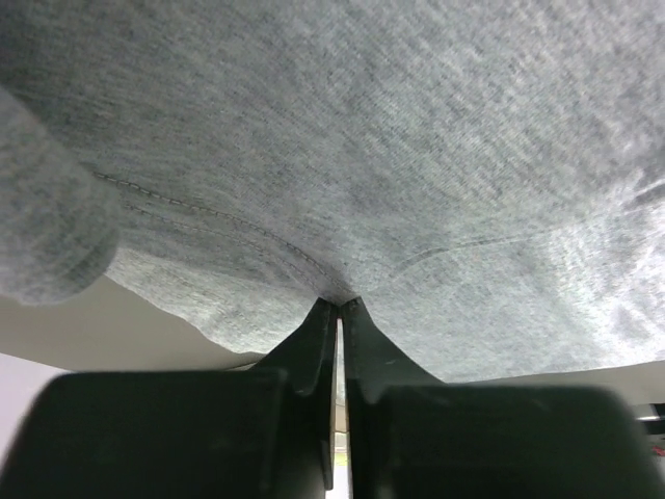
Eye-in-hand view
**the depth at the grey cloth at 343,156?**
That's 93 mm.

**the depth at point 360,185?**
That's 100 mm.

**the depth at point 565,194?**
That's 95 mm.

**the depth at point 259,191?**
That's 105 mm.

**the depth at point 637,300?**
That's 148 mm.

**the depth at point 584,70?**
That's 72 mm.

